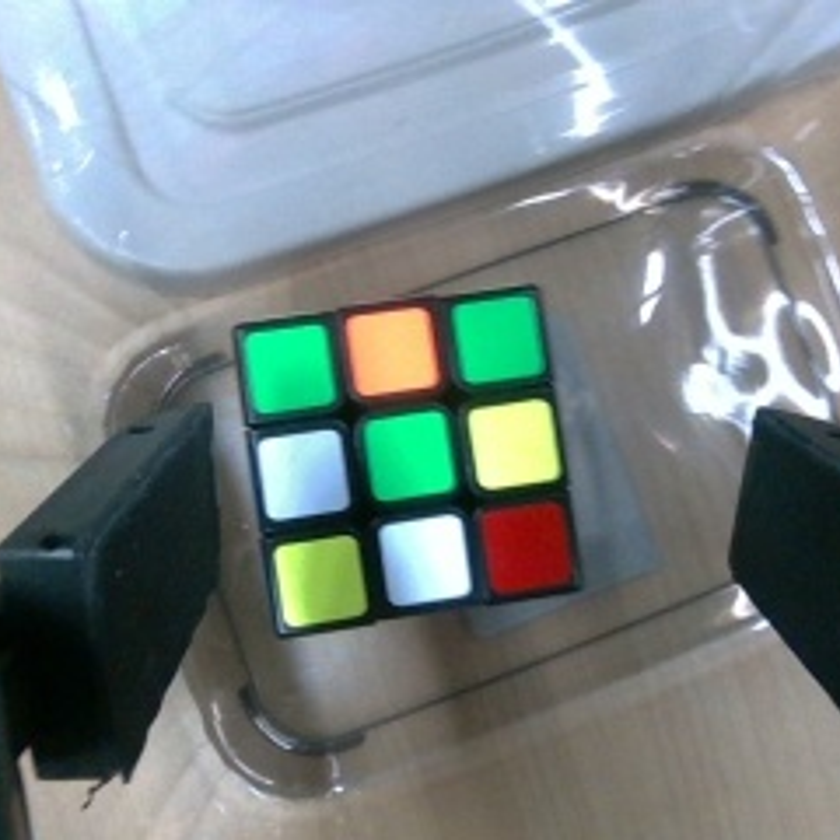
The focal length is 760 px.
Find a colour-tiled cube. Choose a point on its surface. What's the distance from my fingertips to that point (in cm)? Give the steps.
Where the fingertips would meet: pixel (461, 463), depth ≈ 11.2 cm
Colour-tiled cube: pixel (400, 400), depth ≈ 13.6 cm
Ahead = object depth − fingertip depth = 13.6 − 11.2 = 2.4 cm
Right of the fingertips ≈ -0.9 cm
Down from the fingertips ≈ -1.0 cm
Straight-line distance = √(ahead² + right² + down²) = √(2.4² + (-0.9)² + (-1.0)²) = 2.8 cm
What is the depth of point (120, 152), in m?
0.188
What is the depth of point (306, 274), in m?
0.197
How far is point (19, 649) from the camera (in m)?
0.069
